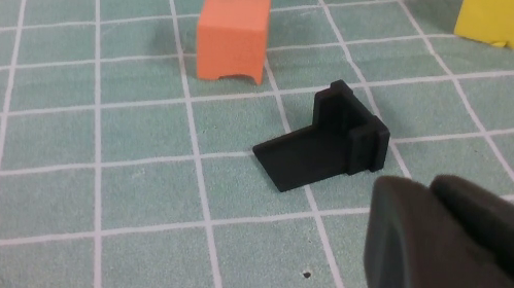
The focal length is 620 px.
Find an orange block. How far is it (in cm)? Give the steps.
Position in the image: (232, 37)
Opposite edges: (197, 35), (267, 40)
Apparent span = sqrt((267 - 197)^2 + (40 - 35)^2) = 70 px
True span: about 3.7 cm
Distance = focal length * true span / apparent span = 620 * 3.7 / 70 = 32.8 cm
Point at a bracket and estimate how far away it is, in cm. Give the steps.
Position in the image: (324, 140)
Opposite edges: (279, 190), (369, 113)
Apparent span = sqrt((369 - 279)^2 + (190 - 113)^2) = 118 px
True span: about 5.4 cm
Distance = focal length * true span / apparent span = 620 * 5.4 / 118 = 28.4 cm
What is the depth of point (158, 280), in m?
0.255
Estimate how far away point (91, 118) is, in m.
0.328
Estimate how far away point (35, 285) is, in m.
0.255
